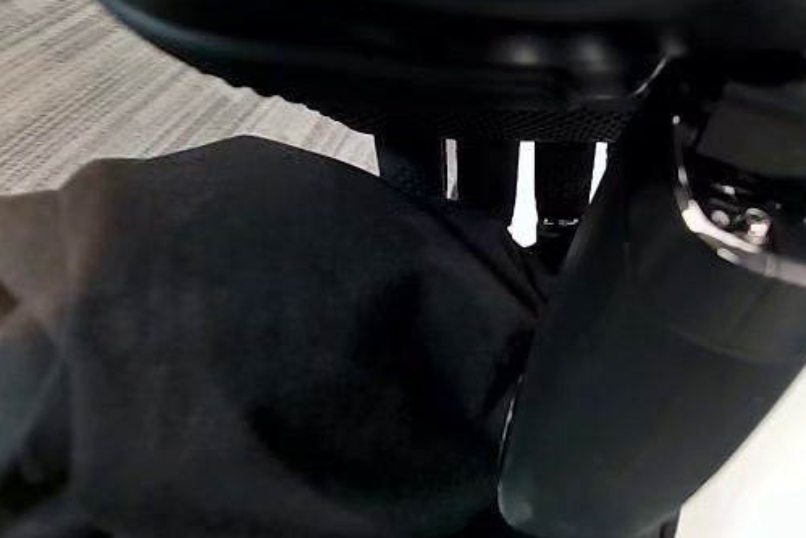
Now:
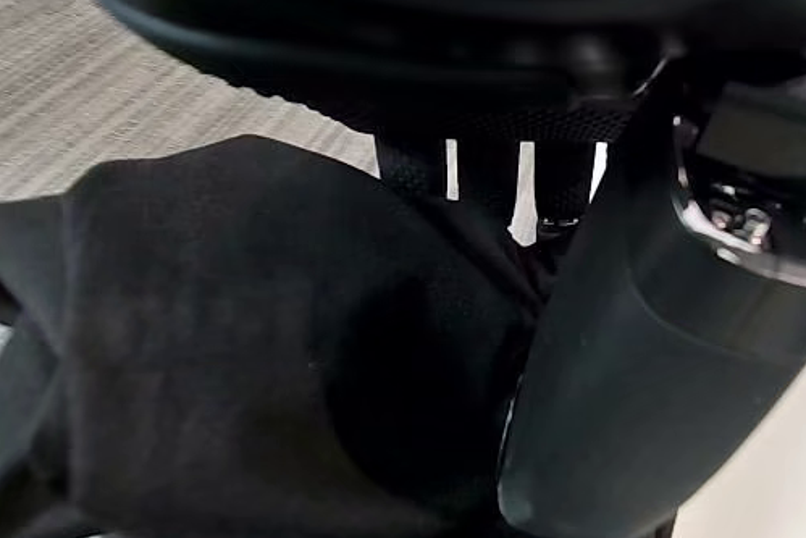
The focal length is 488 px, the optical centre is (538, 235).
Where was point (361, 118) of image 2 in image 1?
on the gripper
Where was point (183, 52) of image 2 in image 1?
on the gripper
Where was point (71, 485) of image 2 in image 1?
on the gripper
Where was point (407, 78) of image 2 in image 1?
on the gripper
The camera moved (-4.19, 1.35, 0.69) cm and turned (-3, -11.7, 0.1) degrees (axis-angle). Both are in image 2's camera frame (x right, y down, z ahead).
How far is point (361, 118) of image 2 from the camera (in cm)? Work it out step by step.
In image 1: it moves with the camera, so can't triangulate
Estimated depth ≈ 8.2 cm
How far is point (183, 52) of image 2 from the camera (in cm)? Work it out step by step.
In image 1: it moves with the camera, so can't triangulate
Estimated depth ≈ 5.9 cm
